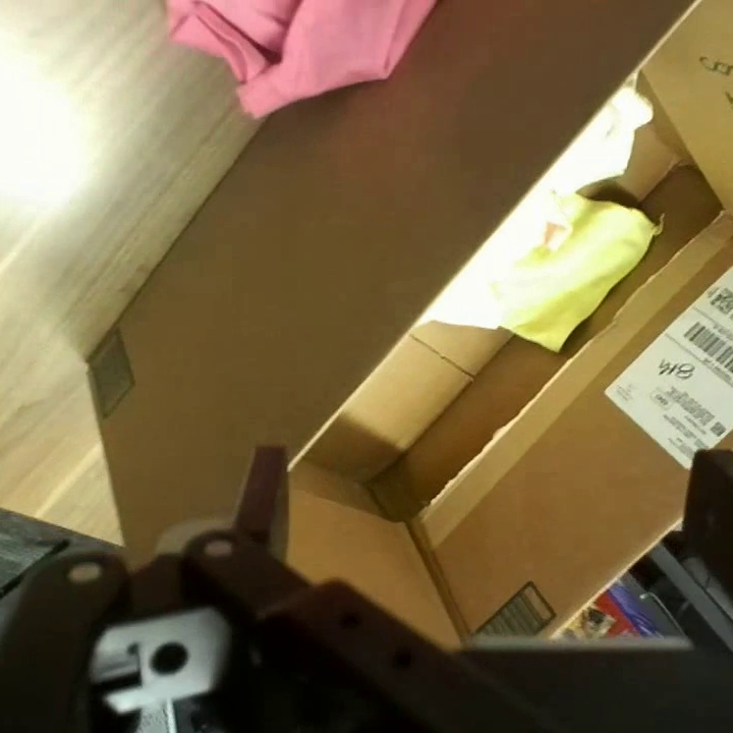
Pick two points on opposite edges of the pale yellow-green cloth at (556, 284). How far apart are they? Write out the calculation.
Actual size ≈ 15.1 cm
Edge pixels: (520, 336), (614, 204)
Size in pixels = √((614 - 520)² + (336 - 204)²) = 162 px
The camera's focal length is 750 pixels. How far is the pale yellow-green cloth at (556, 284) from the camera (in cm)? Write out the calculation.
Depth = focal length × actual size / size in pixels = 750 × 15.1 / 162 = 69.9 cm
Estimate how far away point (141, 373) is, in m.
0.542
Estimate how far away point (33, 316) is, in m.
0.575
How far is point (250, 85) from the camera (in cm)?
43.6
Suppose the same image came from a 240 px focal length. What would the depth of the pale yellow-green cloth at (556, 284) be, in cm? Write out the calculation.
Depth = focal length × actual size / size in pixels = 240 × 15.1 / 162 = 22.4 cm
